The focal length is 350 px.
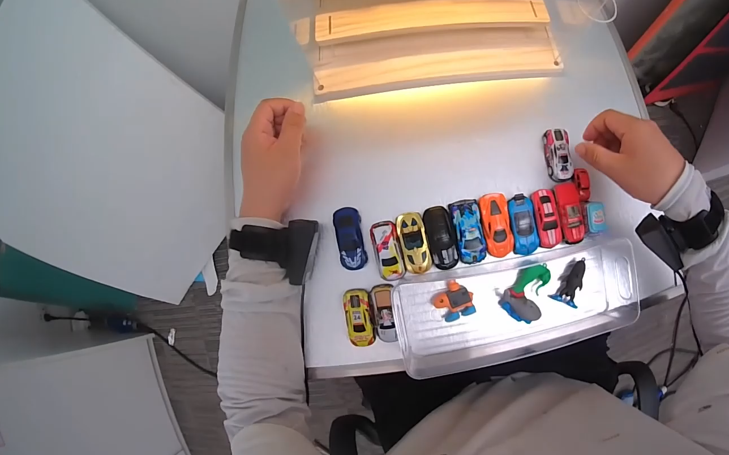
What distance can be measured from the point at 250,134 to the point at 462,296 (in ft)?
0.947

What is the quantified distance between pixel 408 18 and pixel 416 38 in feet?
0.117

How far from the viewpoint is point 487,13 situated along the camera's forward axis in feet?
1.115

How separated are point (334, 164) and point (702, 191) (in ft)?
1.327

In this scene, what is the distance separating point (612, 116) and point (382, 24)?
0.923 feet

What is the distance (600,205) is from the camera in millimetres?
327

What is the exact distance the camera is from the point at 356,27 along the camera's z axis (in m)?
0.362

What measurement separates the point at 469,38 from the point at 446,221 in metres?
0.239

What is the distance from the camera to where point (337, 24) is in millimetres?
367

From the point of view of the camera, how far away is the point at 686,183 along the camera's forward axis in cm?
21.2

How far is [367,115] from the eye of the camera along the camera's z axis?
0.411 meters

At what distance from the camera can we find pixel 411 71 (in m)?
0.393

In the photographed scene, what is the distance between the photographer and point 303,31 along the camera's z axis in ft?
1.215

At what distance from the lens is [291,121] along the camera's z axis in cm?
35.7

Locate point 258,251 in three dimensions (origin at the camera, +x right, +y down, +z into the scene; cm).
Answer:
(-11.4, 2.6, 36.0)

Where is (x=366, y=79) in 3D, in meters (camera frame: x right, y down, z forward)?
(-0.003, -0.180, 0.402)

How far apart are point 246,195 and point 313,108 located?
142 millimetres

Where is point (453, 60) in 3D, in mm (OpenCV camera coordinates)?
(104, -206, 384)
